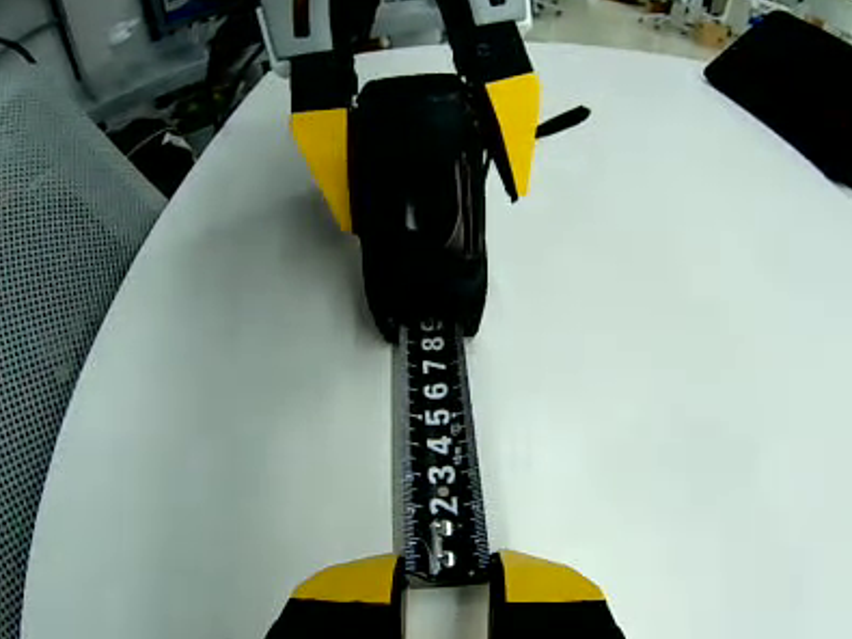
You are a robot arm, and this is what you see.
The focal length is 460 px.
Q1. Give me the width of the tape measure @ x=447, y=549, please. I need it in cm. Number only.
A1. 2.3

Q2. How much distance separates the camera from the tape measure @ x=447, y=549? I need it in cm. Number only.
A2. 11.7

